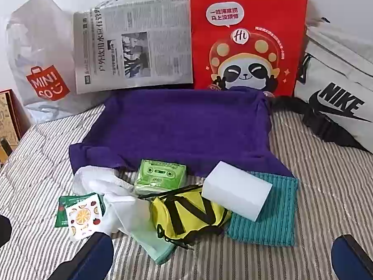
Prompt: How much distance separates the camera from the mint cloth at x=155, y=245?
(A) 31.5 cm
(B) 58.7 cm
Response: A

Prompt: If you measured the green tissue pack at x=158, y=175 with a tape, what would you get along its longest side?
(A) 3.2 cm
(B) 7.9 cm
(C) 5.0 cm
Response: B

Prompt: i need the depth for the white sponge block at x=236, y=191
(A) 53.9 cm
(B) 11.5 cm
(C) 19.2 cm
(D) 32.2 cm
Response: D

